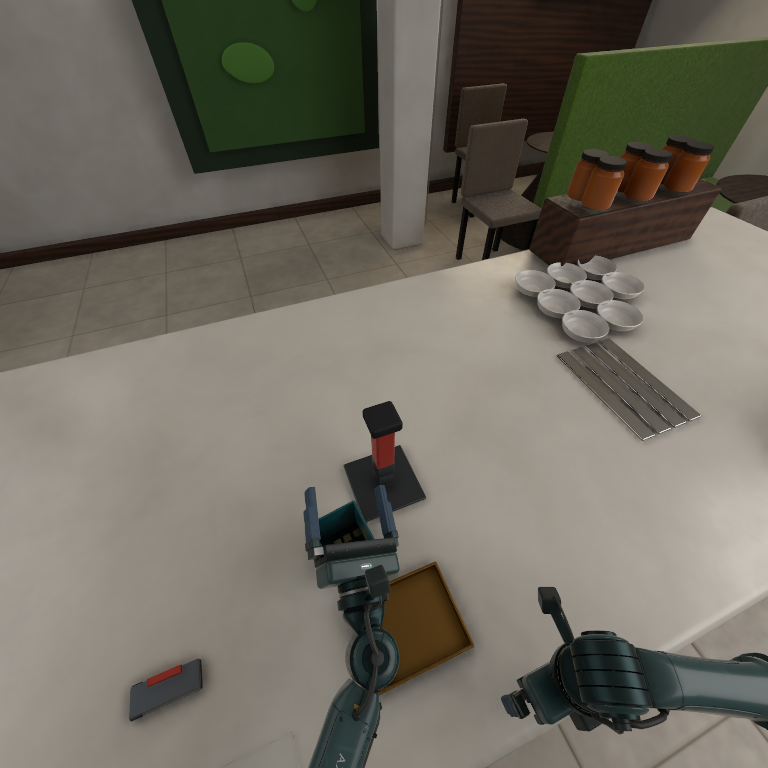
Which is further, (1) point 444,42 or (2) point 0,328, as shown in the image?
(1) point 444,42

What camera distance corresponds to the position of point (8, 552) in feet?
2.358

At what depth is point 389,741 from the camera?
54.0 cm

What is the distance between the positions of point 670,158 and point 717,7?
3.669m

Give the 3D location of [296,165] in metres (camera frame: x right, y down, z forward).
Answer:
(-0.819, -2.046, 3.478)

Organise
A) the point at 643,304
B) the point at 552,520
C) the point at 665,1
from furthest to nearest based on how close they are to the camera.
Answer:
the point at 665,1, the point at 643,304, the point at 552,520

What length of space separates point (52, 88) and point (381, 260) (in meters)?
2.560

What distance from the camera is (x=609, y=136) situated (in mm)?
2577

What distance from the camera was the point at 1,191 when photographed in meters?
2.855

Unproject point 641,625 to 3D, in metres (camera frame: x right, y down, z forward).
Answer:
(0.438, 0.410, 0.631)

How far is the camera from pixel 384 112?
2.619 metres

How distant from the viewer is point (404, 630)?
24.64 inches

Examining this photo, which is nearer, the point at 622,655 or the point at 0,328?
the point at 622,655

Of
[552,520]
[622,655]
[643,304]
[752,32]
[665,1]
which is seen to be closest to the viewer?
[622,655]

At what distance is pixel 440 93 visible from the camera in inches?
137.84

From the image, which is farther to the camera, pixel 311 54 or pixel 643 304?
pixel 311 54

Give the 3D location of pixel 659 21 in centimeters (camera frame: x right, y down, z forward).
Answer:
(260.1, -342.3, 350.7)

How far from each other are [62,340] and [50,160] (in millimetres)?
1498

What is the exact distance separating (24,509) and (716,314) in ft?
6.276

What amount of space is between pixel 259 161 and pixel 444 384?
305.9cm

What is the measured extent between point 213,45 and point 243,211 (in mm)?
1272

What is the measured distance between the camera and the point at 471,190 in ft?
9.003

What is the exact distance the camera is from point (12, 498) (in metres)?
0.791
